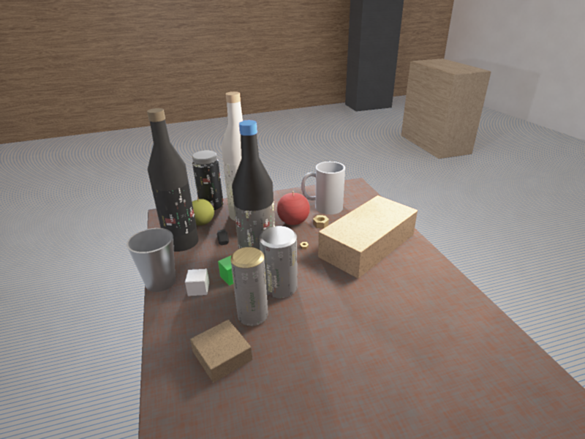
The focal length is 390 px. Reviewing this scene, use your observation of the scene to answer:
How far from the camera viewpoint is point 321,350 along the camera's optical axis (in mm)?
626

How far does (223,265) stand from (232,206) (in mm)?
234

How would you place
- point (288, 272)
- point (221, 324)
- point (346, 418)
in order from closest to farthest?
point (346, 418) < point (221, 324) < point (288, 272)

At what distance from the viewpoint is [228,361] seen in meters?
0.578

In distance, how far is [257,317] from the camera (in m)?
0.660

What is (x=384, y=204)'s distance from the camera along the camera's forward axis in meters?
0.894

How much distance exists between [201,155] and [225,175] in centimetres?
9.2

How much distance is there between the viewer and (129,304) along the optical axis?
160.9cm

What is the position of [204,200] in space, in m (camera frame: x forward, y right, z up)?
(0.940, -0.212, 0.045)

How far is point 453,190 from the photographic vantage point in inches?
95.27

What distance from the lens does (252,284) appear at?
62.1cm

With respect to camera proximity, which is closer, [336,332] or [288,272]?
[336,332]

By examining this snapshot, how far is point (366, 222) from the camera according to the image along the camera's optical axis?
0.828 m

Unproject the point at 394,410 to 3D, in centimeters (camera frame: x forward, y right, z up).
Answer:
(53.6, 14.0, -26.2)

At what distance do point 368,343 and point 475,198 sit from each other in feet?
6.472

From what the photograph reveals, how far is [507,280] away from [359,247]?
1.254 meters

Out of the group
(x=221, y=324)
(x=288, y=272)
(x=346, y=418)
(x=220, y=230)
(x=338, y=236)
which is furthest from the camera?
(x=220, y=230)

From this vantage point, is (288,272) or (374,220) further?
(374,220)

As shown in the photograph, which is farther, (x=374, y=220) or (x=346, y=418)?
(x=374, y=220)

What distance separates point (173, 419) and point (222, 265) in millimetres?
290

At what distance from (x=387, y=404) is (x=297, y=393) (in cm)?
12.6

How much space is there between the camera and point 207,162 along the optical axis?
94.6 cm

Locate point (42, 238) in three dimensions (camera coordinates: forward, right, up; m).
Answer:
(2.049, -1.306, -0.098)
